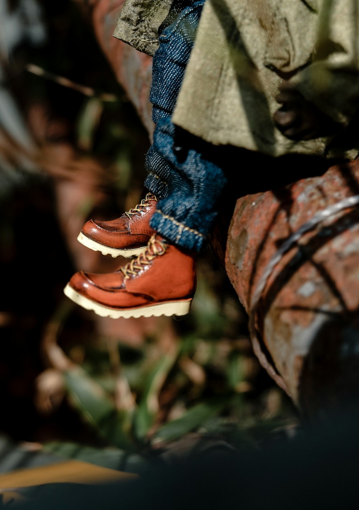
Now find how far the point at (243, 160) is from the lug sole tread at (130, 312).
It's about 2 inches.
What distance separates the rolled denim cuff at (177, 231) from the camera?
About 6 inches.
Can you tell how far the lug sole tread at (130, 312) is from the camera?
Roughly 7 inches.
